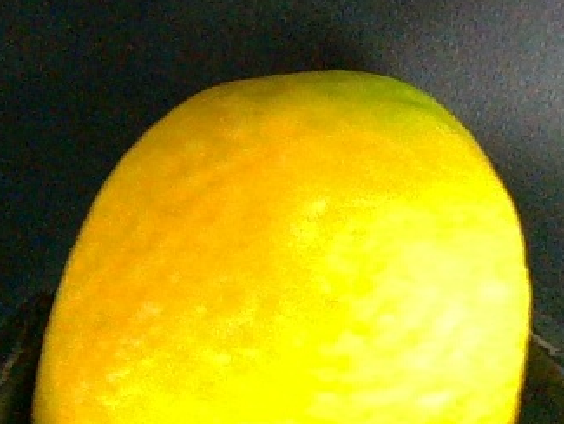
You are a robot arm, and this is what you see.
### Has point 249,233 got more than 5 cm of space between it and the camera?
yes

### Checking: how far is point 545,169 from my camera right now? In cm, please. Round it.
The depth is 11 cm.

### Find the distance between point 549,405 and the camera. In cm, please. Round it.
Roughly 9 cm.

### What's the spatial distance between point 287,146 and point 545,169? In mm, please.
Roughly 60 mm.

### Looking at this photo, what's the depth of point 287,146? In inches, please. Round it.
3 in or so.

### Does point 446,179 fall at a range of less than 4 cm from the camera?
no

